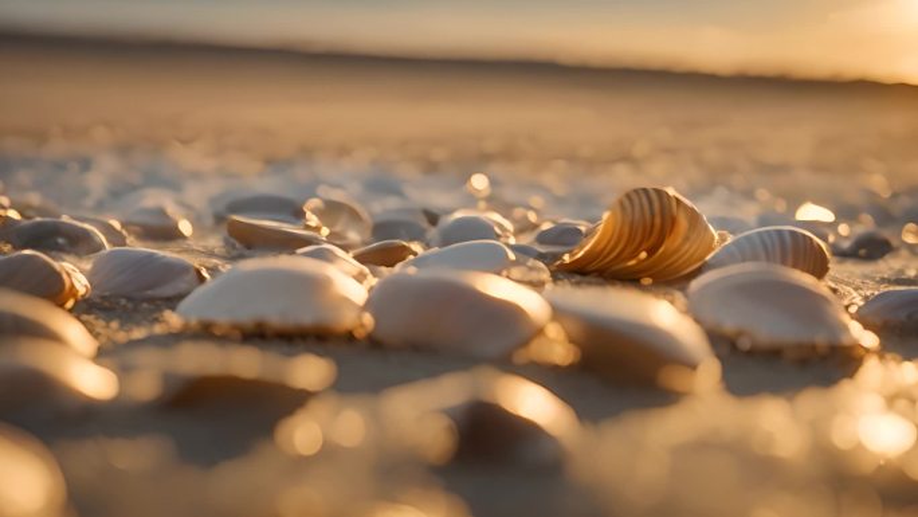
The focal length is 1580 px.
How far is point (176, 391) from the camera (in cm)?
28.1
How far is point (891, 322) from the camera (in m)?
0.378
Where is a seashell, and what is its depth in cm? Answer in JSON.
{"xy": [214, 371], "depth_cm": 28.3}
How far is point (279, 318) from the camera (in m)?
0.332
